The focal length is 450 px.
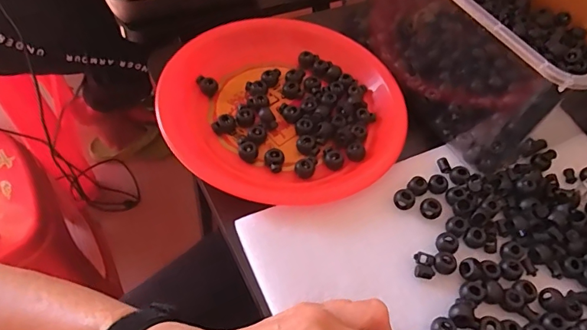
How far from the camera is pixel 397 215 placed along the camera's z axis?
376mm

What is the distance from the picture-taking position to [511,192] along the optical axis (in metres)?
0.394

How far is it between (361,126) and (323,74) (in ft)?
0.256

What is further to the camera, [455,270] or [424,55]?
[424,55]

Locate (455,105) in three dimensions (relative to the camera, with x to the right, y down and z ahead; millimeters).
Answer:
(155, -58, 426)

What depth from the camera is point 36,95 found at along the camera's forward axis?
84.6 centimetres

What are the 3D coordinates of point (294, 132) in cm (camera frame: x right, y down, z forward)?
(0.2, -3.1, 42.6)

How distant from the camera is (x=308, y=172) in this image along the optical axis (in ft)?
1.297

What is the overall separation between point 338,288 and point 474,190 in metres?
0.154

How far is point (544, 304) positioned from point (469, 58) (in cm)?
24.8

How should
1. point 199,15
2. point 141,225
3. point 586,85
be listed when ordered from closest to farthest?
1. point 586,85
2. point 199,15
3. point 141,225

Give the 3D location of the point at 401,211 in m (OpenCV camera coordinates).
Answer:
(0.092, 0.039, 0.379)

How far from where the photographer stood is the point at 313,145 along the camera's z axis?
1.332 ft

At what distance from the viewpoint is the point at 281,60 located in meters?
0.476

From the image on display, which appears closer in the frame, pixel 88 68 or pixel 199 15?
pixel 199 15

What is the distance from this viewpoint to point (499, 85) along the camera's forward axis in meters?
0.441

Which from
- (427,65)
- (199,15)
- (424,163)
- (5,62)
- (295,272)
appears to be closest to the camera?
(295,272)

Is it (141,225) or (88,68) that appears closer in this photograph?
(88,68)

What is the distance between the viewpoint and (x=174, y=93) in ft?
1.391

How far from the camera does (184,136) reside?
0.395m

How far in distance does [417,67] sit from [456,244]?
0.636ft

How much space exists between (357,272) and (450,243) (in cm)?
8.2

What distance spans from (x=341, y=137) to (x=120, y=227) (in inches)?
36.73
